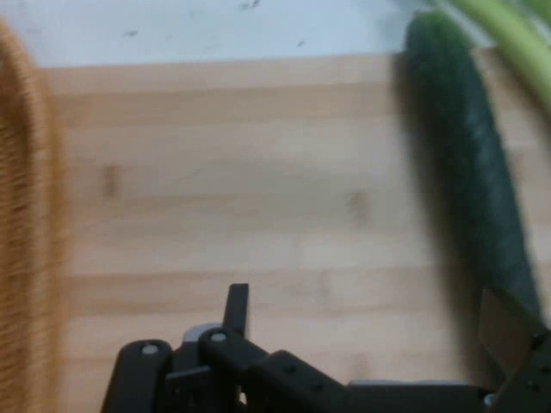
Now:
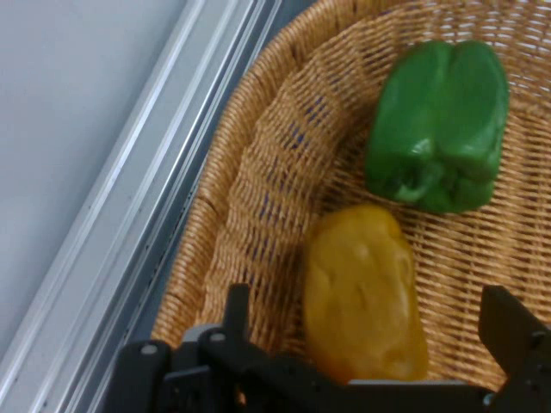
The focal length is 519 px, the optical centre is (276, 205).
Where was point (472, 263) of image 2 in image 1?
out of view
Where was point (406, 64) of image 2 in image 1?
out of view
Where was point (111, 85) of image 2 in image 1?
out of view
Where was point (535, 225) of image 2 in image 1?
out of view
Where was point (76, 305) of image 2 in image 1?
out of view
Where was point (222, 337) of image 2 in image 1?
on the gripper
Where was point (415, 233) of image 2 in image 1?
out of view
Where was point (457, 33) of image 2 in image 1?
out of view
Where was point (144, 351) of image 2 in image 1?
on the gripper
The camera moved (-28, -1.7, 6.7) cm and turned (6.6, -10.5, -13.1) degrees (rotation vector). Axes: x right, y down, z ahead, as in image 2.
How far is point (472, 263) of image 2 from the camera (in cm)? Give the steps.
In image 1: out of view, so can't triangulate
Depth ≈ 28.3 cm
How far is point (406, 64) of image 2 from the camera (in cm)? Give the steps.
In image 1: out of view, so can't triangulate
Depth ≈ 26.7 cm
